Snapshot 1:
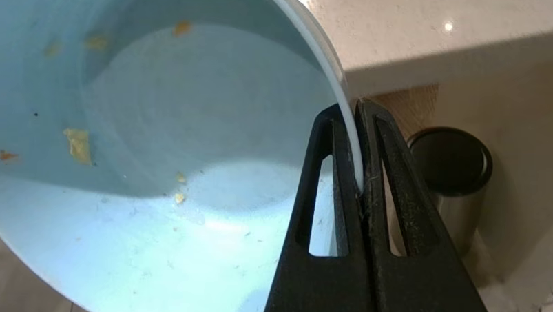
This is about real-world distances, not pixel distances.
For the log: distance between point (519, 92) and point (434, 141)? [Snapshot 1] The distance of point (519, 92) from point (434, 141) is about 23.7 cm.
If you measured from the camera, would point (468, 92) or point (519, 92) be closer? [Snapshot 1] Of point (468, 92) and point (519, 92), the camera is closer to point (519, 92).
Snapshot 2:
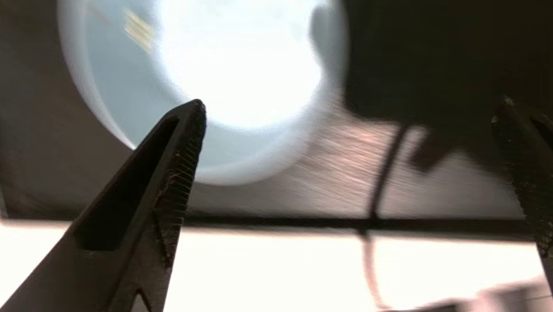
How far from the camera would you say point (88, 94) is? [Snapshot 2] Point (88, 94) appears at a camera distance of 27.1 cm.
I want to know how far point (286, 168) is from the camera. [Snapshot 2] The depth at point (286, 168) is 24.6 cm.
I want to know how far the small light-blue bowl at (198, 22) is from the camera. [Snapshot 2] The distance between the lens and the small light-blue bowl at (198, 22) is 23.7 cm.
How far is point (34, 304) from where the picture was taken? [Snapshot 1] Point (34, 304) appears at a camera distance of 127.4 cm.
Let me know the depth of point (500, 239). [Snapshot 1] From where the picture was taken, point (500, 239) is about 106.1 cm away.
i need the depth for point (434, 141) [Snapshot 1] The estimated depth of point (434, 141) from the camera is 103.1 cm.
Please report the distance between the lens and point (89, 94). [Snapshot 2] The depth of point (89, 94) is 27.1 cm.
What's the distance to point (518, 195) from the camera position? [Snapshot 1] Judging by eye, point (518, 195) is 92.7 cm from the camera.
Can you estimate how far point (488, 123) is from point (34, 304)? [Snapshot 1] In the real scene, point (34, 304) and point (488, 123) are separated by 126.8 cm, point to point.
